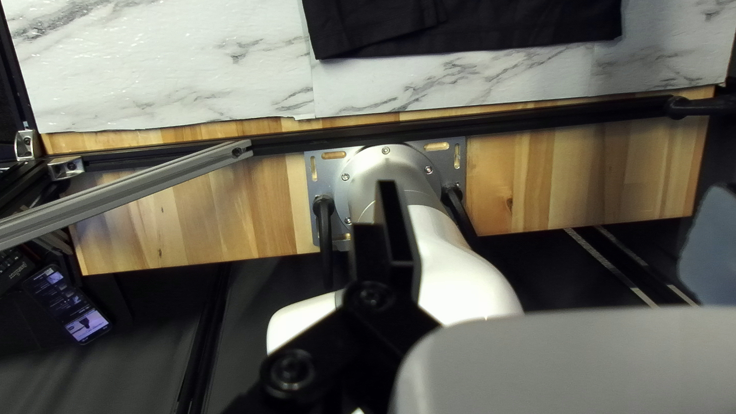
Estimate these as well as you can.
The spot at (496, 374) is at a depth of 7 centimetres.
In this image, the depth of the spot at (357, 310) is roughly 10 centimetres.
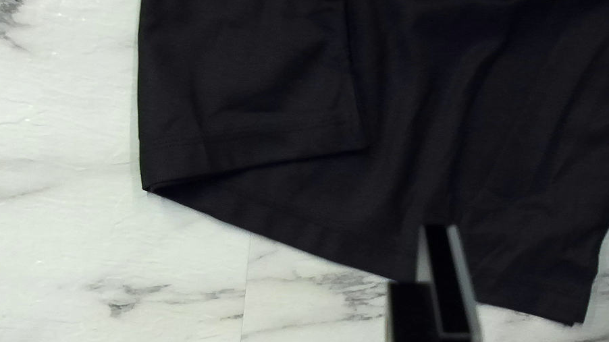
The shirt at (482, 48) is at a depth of 46 centimetres.
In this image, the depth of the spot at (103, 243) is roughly 44 centimetres.
